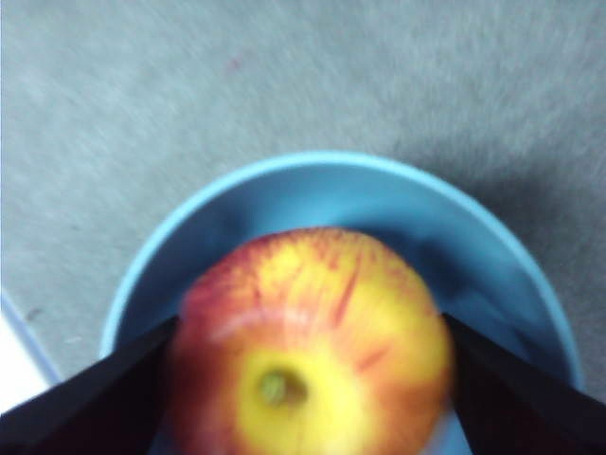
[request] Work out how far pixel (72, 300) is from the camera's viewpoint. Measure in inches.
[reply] about 7.3 in
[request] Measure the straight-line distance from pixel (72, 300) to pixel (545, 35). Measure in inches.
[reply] about 8.5 in
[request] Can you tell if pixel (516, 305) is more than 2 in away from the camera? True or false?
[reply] true
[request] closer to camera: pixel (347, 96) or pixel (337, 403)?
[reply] pixel (337, 403)
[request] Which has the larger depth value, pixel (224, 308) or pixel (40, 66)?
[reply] pixel (40, 66)
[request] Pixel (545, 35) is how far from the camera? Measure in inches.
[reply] about 6.1 in
